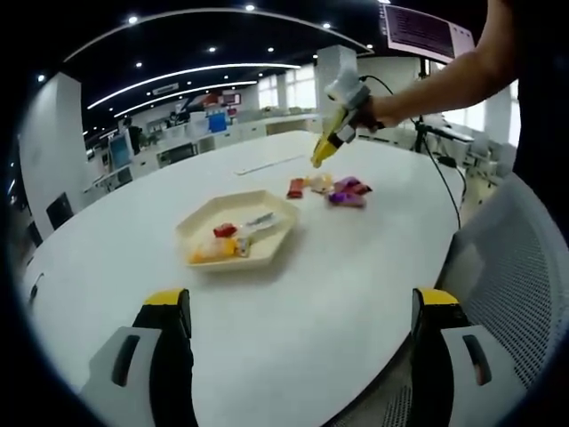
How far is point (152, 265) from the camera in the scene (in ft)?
0.826

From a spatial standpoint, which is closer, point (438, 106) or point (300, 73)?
point (438, 106)

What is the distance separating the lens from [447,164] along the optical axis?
0.615 m

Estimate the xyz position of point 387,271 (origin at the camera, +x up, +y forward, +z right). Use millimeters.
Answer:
(-81, 229, 127)

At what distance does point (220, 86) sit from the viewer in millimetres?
5272

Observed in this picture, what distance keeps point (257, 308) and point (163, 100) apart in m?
7.663

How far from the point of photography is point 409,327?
153 mm

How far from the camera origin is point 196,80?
4675 mm

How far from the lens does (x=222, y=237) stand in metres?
0.297

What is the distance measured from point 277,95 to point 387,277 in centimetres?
679.6

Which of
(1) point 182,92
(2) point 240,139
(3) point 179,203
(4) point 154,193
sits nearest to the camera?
(3) point 179,203

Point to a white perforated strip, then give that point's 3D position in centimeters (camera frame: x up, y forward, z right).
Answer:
(268, 165), at (16.5, 63.6, -9.4)

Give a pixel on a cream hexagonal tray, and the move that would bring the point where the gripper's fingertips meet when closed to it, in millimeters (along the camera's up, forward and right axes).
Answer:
(268,256), offset (-5, 111, -32)

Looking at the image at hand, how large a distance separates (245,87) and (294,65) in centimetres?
197.3

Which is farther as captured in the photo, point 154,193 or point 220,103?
point 220,103

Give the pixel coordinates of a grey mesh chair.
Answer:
(520, 266)

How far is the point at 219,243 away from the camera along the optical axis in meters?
0.266

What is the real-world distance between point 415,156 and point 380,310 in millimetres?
815

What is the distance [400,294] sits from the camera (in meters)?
0.194

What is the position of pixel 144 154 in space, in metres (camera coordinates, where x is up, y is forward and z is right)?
(0.711, 1.638, -1.816)
